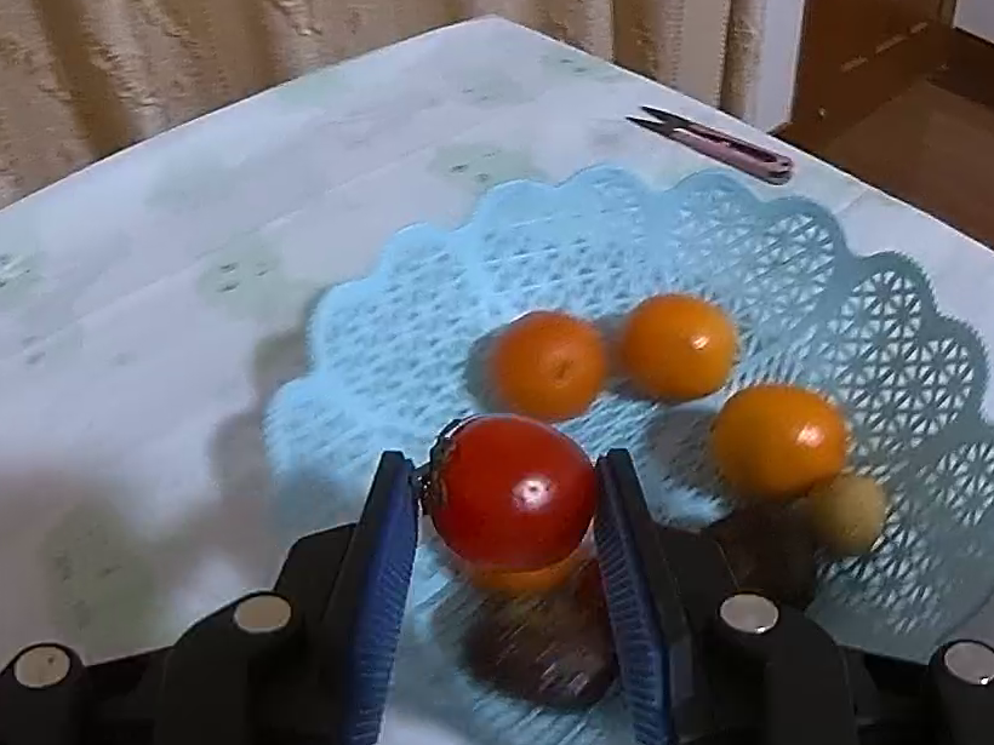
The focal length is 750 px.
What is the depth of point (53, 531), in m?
0.232
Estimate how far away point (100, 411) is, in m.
0.276
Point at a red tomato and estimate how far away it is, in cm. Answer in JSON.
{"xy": [508, 491], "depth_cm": 10.9}
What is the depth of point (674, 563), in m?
0.088
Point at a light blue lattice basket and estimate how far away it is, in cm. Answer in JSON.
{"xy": [400, 338], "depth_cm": 25.2}
